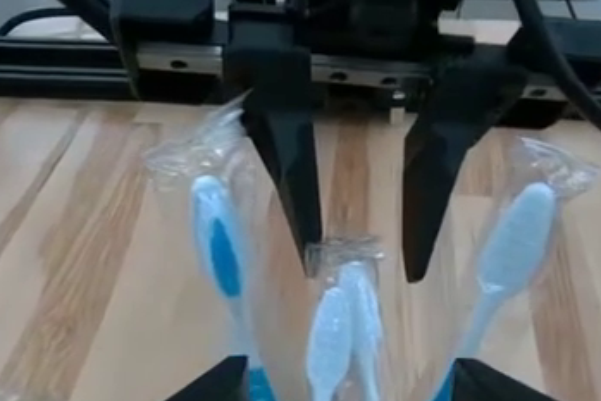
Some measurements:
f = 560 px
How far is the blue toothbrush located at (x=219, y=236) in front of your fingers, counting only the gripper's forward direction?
Approximately 3.1 centimeters.

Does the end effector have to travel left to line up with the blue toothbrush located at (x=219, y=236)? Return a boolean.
True

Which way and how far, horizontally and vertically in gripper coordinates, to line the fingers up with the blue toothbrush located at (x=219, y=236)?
Left 2.9 centimeters, up 2.0 centimeters.

